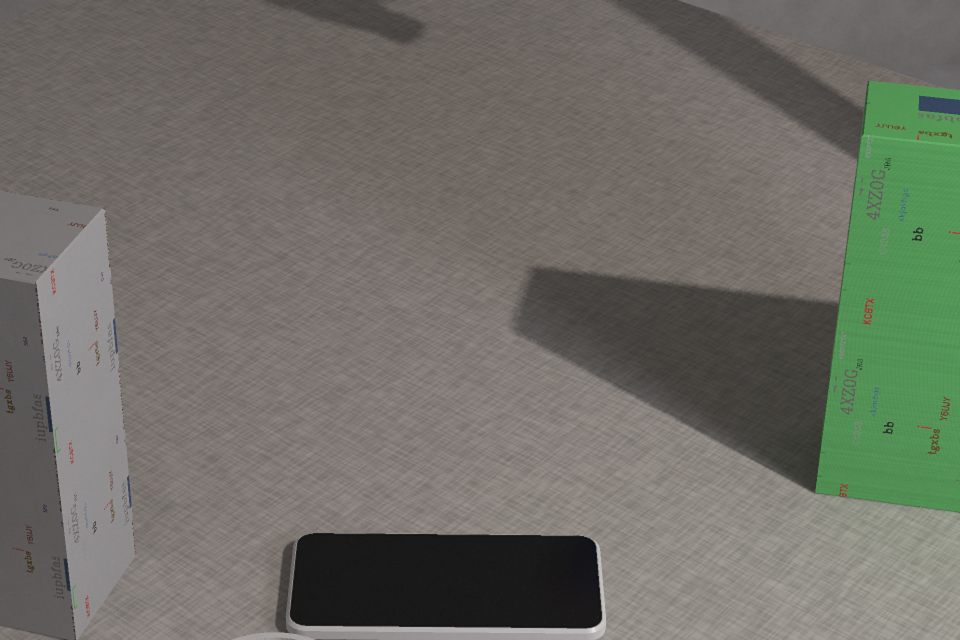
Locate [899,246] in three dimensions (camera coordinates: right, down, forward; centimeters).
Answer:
(20.3, -3.6, 103.0)

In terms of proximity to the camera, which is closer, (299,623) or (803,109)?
(299,623)

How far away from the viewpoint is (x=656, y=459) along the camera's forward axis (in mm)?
1140

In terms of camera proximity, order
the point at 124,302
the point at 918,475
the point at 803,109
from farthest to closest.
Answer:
the point at 803,109, the point at 124,302, the point at 918,475

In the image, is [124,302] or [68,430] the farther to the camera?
[124,302]

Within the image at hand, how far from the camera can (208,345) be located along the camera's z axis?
4.019 feet

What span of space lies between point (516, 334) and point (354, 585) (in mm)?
252

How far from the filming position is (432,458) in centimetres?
113.7

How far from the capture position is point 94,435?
38.86 inches

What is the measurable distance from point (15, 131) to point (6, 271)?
0.556 metres

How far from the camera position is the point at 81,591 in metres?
1.004

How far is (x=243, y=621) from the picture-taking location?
1.024 metres

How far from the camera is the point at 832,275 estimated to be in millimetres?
1303

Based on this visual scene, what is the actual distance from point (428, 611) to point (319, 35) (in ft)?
2.181

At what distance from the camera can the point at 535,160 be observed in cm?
142.0

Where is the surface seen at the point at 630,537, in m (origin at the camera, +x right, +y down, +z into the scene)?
(0.077, 0.111, 1.084)

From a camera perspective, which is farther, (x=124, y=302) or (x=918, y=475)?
(x=124, y=302)

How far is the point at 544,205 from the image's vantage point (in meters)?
1.369

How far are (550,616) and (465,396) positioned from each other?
20.0 centimetres

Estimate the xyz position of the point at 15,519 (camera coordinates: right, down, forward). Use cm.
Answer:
(-21.4, 9.2, 97.7)

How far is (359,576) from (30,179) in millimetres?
470

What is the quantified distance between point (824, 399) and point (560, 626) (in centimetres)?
25.7

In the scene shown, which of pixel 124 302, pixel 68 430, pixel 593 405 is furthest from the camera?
pixel 124 302
